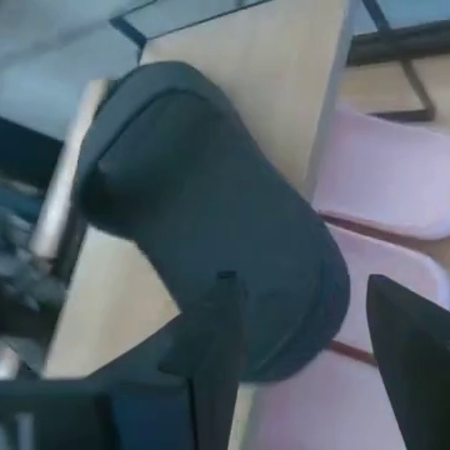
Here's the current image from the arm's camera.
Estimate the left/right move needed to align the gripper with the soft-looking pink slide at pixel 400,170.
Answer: Right 8.0 cm.
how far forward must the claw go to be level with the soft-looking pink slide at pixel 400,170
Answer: 19.9 cm.
